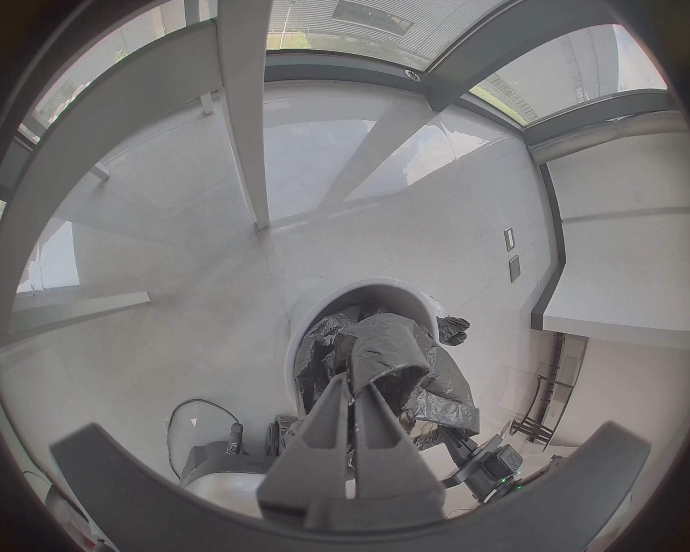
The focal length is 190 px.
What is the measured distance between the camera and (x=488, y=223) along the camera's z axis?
2.409 feet

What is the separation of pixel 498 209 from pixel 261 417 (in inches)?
51.56

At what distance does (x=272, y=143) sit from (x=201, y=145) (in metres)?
0.189

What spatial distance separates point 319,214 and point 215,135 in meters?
0.356

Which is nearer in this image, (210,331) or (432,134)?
(210,331)

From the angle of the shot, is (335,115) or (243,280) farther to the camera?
(335,115)

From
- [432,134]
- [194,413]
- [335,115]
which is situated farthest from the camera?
[432,134]

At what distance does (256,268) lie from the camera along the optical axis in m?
0.400

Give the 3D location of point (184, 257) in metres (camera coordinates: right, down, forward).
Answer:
(-0.363, -0.043, 0.341)

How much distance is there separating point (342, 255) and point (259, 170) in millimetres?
314

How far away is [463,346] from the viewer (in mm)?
670

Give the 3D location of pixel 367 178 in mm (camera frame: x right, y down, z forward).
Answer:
(63, -279, 499)

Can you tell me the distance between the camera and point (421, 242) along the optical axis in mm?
568

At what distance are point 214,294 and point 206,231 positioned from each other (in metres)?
0.142

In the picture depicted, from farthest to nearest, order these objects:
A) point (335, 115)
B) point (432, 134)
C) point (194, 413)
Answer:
1. point (432, 134)
2. point (335, 115)
3. point (194, 413)

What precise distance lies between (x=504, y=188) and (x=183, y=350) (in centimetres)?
157.3

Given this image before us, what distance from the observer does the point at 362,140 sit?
0.495m

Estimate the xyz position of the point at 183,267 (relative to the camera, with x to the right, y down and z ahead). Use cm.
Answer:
(-36.5, -2.0, 34.1)

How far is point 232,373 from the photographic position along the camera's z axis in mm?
377

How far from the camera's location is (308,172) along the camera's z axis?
0.439 metres

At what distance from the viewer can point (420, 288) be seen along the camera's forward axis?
56.9 centimetres

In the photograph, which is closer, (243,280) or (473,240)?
(243,280)

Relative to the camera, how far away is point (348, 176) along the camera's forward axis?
18.84 inches
